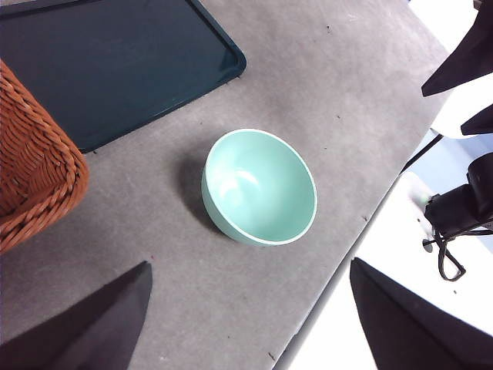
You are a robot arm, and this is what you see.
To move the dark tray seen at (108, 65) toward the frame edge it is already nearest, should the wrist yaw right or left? right
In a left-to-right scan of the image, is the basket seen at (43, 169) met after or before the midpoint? before
